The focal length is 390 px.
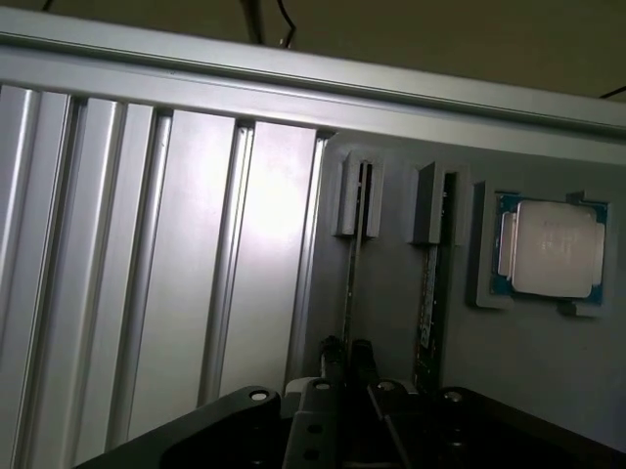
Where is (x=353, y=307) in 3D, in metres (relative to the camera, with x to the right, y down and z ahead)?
(0.019, 0.031, 0.176)

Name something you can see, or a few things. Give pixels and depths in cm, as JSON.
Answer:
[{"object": "desk", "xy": [148, 244], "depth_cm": 18.2}, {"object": "ram", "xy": [352, 283], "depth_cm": 17.3}, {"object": "gray holder", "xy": [427, 205], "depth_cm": 16.8}]

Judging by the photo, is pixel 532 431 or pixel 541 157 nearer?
pixel 532 431

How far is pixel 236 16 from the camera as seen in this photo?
105.4 cm

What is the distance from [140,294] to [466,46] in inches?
47.25

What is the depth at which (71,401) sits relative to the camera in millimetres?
174

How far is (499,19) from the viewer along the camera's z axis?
1106 mm

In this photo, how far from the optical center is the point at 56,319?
0.18m

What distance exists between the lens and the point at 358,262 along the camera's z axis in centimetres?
17.2

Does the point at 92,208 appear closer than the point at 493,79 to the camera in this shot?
Yes

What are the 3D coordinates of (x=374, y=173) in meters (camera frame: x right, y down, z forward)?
(0.026, -0.028, 0.163)

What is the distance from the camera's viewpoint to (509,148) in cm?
19.3

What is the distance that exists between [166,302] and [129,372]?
0.122 ft

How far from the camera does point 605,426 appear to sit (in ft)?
0.60

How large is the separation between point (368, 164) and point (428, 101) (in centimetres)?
6.0

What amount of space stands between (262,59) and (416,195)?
100 mm

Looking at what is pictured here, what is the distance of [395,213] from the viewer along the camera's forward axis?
7.13 inches

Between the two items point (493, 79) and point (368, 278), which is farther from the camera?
point (493, 79)
